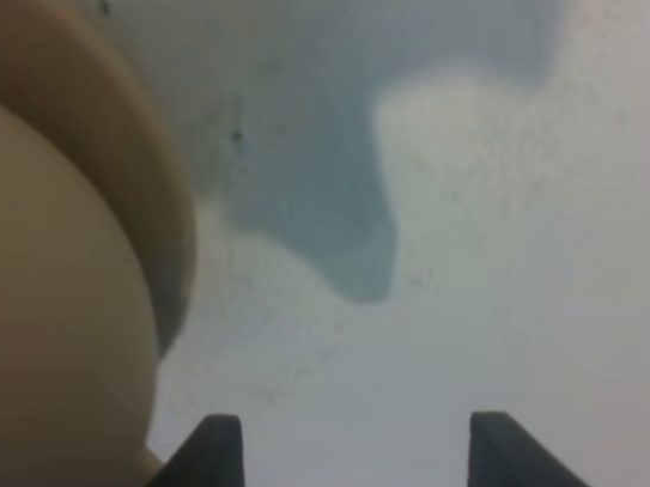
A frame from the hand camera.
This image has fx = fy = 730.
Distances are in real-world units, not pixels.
How far off is the spot at pixel (483, 442) from the spot at pixel (562, 482)? Answer: 1.7 cm.
How far off is the spot at pixel (192, 154) from the spot at pixel (326, 101)? Answer: 2.5 cm.
How far off is the spot at pixel (523, 320) from the spot at pixel (278, 439)? Answer: 6.4 cm.
Which is farther from the spot the photo was taken from, the spot at pixel (326, 101) or the spot at pixel (523, 320)? Answer: The spot at pixel (523, 320).
Say which is more distant from the camera: the spot at pixel (483, 442) or the spot at pixel (192, 154). Answer: The spot at pixel (192, 154).
Camera-to-spot at pixel (278, 439) range? Answer: 17.4 cm.
Can you tell if the spot at pixel (237, 255) is closer to the camera than the spot at pixel (562, 482)? Answer: No.
